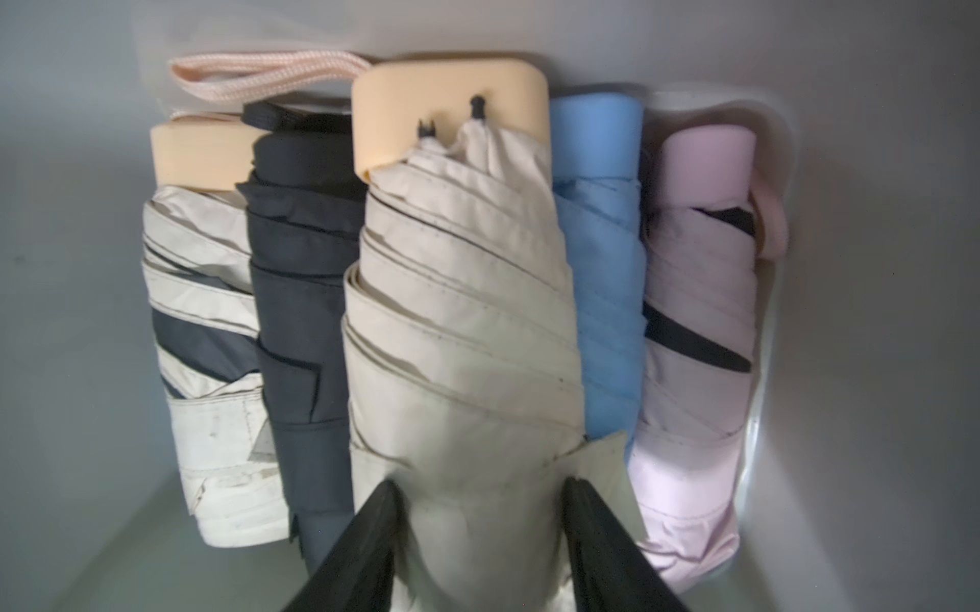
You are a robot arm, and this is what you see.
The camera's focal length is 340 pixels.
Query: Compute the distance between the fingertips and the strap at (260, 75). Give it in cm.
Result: 13 cm
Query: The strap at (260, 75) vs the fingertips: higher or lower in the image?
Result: higher
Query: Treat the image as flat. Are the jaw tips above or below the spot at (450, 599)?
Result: above
